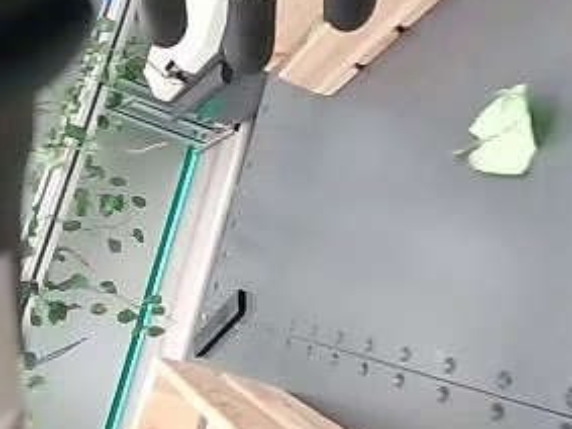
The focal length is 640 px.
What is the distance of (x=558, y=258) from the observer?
0.420m

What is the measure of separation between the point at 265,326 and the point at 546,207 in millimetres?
393

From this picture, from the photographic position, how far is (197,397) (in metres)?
0.469

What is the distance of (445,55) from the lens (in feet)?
1.982

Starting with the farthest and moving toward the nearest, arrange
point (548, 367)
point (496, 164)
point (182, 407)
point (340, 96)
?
point (340, 96), point (182, 407), point (496, 164), point (548, 367)

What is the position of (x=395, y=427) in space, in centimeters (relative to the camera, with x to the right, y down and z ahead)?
(7.5, 15.3, 49.4)

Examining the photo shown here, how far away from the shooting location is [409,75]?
0.647 meters

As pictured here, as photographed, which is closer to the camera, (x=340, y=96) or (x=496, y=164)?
(x=496, y=164)

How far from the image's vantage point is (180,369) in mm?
588

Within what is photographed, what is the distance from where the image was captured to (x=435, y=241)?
1.734ft

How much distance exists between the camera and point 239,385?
1.898 feet

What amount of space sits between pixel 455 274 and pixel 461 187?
70 millimetres

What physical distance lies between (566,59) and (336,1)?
13.58 inches

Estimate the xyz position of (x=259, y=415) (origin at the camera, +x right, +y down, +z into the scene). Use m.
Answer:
(-0.020, 0.140, 0.456)

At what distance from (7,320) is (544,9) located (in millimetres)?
520

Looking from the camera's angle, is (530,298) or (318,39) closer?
(530,298)

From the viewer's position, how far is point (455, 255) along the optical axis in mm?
503

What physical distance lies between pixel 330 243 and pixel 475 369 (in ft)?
0.832

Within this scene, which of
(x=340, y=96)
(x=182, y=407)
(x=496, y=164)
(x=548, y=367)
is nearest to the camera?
(x=548, y=367)

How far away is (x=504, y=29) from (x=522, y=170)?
5.48 inches

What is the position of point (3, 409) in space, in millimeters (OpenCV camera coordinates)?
(-32, 22, 69)

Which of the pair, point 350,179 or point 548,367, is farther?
point 350,179

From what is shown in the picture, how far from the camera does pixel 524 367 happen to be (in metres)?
0.413
